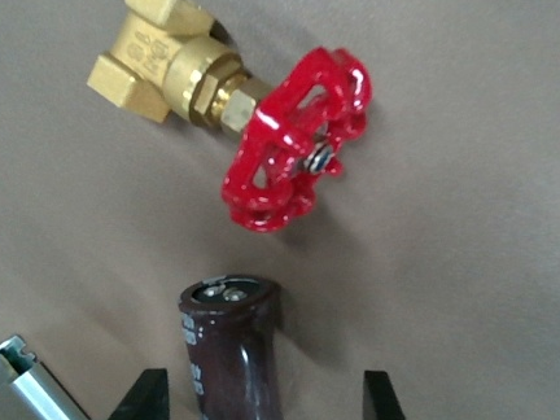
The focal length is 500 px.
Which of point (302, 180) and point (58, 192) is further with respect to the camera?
point (58, 192)

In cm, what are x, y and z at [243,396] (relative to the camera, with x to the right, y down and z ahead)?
(-1.1, 5.6, 15.0)

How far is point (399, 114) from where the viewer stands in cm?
15.2

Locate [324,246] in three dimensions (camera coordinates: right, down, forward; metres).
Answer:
(0.015, 0.012, 0.165)

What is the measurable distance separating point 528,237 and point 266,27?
0.10m

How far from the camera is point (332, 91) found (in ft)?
0.38

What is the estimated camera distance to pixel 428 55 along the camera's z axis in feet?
0.48

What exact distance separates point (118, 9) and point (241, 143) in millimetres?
77

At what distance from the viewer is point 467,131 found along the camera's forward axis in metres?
0.15

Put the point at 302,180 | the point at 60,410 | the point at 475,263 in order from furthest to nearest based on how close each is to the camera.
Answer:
the point at 60,410
the point at 475,263
the point at 302,180

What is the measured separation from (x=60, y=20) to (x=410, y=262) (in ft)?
0.44

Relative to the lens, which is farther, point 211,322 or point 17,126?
point 17,126

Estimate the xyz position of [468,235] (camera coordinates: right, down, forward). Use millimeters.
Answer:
(60, 8, 157)

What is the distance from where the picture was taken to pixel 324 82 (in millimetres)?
113

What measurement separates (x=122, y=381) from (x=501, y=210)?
14.7 cm

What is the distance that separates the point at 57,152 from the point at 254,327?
8.9 centimetres

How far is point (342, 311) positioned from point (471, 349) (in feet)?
0.15

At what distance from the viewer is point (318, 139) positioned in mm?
127

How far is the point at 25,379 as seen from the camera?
187 mm

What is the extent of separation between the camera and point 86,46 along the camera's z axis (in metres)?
0.16

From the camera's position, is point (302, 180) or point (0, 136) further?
point (0, 136)

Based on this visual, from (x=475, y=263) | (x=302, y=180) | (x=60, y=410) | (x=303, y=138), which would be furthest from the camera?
(x=60, y=410)

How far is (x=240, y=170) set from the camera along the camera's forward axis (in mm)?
115
